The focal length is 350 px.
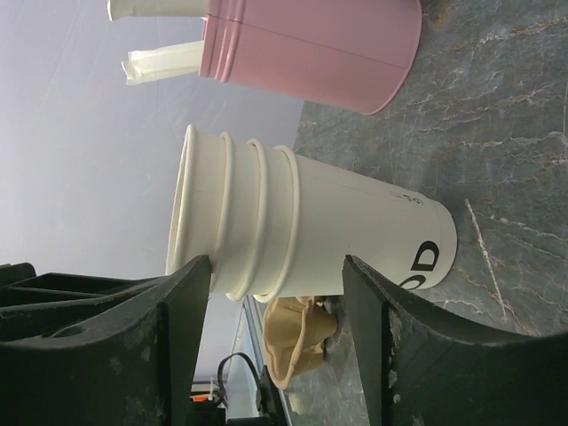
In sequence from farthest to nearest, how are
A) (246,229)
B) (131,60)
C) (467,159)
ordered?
(131,60) → (467,159) → (246,229)

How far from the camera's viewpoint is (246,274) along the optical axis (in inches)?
6.32

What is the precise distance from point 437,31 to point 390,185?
0.13 m

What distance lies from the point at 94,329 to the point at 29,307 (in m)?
0.09

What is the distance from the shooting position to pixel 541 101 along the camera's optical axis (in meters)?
0.17

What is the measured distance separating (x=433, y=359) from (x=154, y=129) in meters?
0.56

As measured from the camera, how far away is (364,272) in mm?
119

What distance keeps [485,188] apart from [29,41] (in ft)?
1.88

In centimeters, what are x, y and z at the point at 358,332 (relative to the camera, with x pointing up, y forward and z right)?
(-4.2, 12.2, 2.7)

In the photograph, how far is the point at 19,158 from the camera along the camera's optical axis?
0.52m

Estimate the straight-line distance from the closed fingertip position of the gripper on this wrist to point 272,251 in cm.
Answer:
1.0

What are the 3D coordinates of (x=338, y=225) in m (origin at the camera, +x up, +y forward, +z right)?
(-0.006, 0.170, 0.027)

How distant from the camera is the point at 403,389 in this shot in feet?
0.26

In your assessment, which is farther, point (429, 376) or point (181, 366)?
point (181, 366)

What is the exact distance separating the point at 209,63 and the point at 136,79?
0.09m

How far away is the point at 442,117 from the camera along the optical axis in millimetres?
230

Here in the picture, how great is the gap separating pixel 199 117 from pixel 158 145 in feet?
0.26

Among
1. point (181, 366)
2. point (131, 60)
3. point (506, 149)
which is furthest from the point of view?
point (131, 60)

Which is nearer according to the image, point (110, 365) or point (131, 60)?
point (110, 365)

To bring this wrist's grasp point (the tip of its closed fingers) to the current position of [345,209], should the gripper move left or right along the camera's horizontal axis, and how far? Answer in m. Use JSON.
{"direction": "right", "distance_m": 0.033}

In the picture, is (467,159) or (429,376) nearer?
(429,376)

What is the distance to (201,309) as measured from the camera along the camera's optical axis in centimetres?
13.0

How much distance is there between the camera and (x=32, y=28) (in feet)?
1.50

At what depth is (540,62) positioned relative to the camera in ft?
0.56

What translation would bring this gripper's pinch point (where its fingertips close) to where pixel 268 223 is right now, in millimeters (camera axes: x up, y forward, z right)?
(17, 5, -4)

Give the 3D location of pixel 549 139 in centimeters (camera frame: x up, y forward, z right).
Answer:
(3.5, 16.1, 12.5)

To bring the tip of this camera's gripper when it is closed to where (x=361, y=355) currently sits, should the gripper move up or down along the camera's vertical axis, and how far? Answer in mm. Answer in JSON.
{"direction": "down", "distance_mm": 28}
